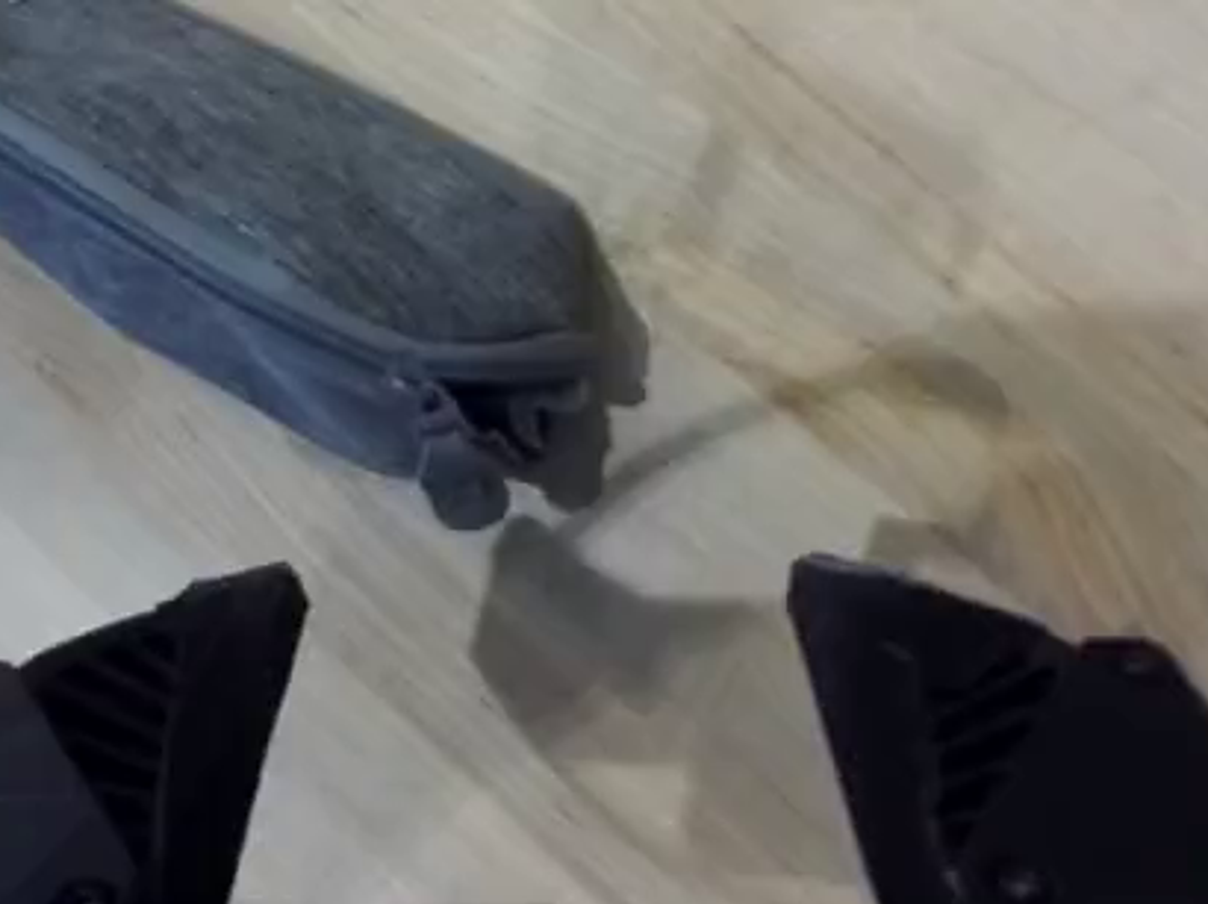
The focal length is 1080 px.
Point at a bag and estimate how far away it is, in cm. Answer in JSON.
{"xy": [307, 245], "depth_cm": 22.2}
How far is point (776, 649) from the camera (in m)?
0.276
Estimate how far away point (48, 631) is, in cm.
35.3
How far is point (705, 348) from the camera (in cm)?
27.3
